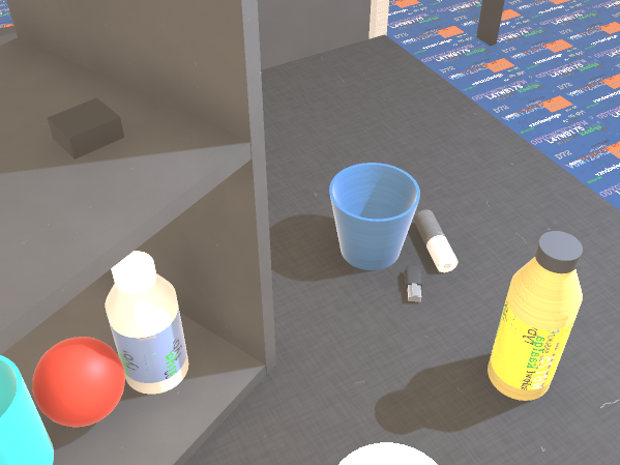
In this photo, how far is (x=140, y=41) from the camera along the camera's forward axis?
455 mm

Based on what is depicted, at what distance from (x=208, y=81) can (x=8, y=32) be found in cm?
50.9

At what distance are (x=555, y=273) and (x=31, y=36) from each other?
0.42 m

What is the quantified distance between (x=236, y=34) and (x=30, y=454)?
32.0cm

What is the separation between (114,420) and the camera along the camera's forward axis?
0.56m

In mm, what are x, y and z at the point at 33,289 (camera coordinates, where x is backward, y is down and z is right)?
(-358, 28, -136)

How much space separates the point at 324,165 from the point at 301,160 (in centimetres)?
2.8

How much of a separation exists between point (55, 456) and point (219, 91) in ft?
1.00

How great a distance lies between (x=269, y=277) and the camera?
542mm

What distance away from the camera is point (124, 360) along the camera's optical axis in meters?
0.56

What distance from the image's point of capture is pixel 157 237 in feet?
1.94

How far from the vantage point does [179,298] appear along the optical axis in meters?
0.63

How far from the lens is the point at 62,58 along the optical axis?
519 mm

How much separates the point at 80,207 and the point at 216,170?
8.0 centimetres

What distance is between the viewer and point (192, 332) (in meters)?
0.63

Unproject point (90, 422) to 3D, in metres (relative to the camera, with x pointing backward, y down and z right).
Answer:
(-0.538, 0.140, -0.162)

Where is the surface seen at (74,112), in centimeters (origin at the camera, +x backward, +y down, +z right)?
(-44.2, -7.4, -14.5)

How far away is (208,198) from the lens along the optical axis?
51.1cm
